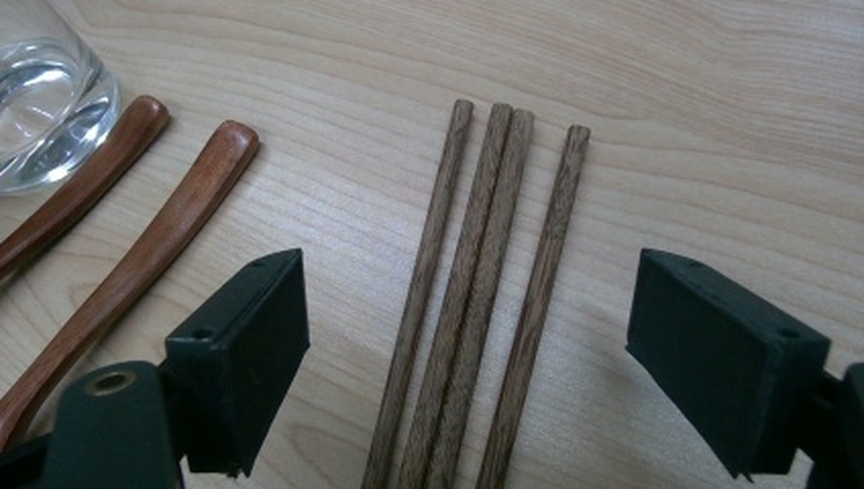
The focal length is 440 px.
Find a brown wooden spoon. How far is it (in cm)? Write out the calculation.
Pixel: (227, 155)
Edges: (108, 275), (137, 298)
Span in pixels = √((137 − 108)² + (298 − 275)²) = 37 px
Physical span ≈ 1.2 cm
Depth = focal length × physical span / span in pixels = 440 × 1.2 / 37 = 14.3 cm
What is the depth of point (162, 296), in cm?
13.8
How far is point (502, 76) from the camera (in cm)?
15.5
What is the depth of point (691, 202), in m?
0.129
